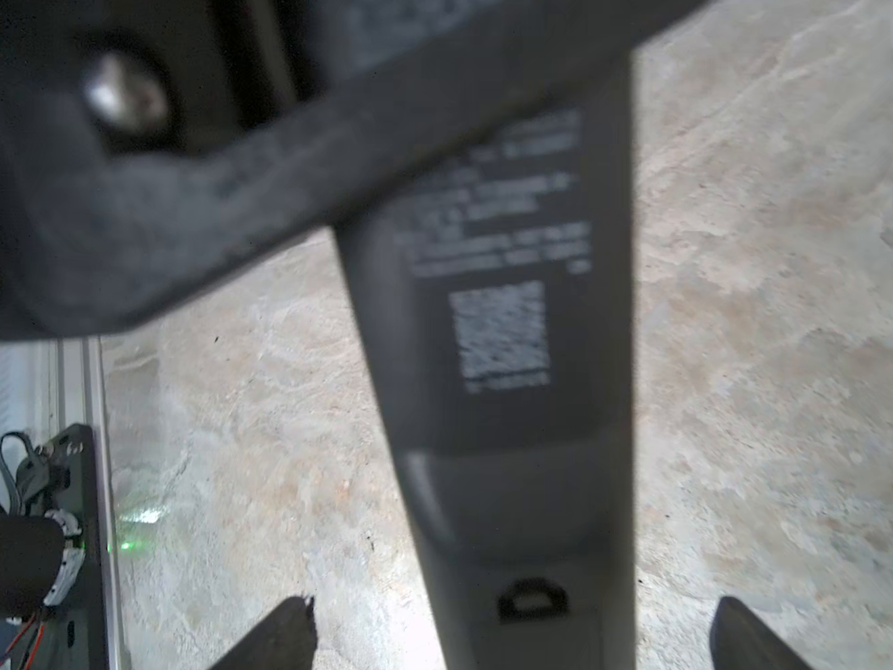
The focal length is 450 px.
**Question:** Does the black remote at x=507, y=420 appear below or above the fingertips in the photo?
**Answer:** above

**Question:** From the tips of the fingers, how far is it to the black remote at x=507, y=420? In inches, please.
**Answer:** approx 1.8 in

